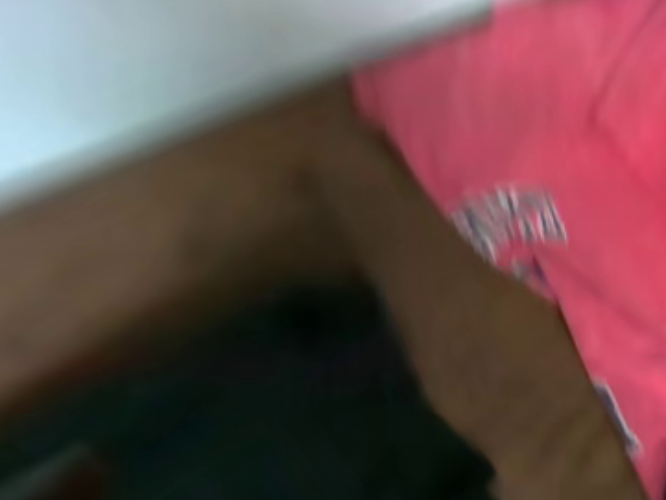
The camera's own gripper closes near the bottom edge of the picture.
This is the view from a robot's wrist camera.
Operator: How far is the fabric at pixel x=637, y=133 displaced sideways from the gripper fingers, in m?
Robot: Right: 0.189 metres
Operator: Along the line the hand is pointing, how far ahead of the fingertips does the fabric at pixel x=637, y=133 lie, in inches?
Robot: 14.8 inches
